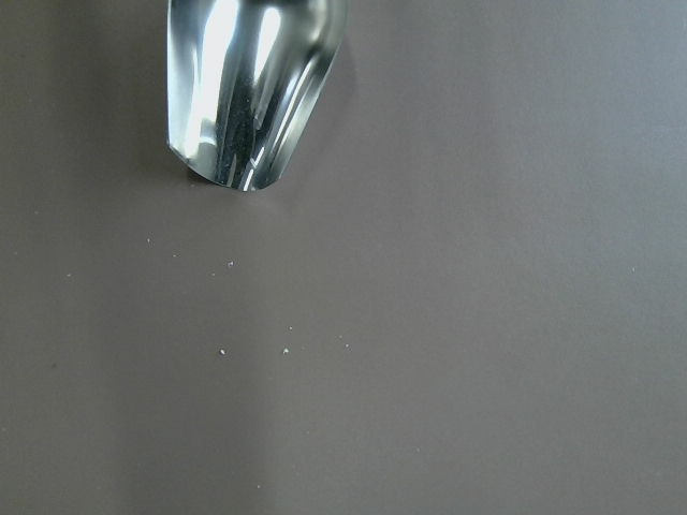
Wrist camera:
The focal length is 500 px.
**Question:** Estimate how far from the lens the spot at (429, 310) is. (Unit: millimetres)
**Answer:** Roughly 311 millimetres.

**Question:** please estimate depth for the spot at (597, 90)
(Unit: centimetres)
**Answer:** About 30.8 centimetres from the camera.

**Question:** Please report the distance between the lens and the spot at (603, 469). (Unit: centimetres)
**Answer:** Roughly 31.3 centimetres from the viewpoint.

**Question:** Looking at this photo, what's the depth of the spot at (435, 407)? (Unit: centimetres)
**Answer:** The depth is 31.2 centimetres.

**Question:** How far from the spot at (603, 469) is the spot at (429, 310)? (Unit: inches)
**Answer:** Just about 5.9 inches.

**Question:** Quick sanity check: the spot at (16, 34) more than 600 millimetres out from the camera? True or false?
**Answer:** False

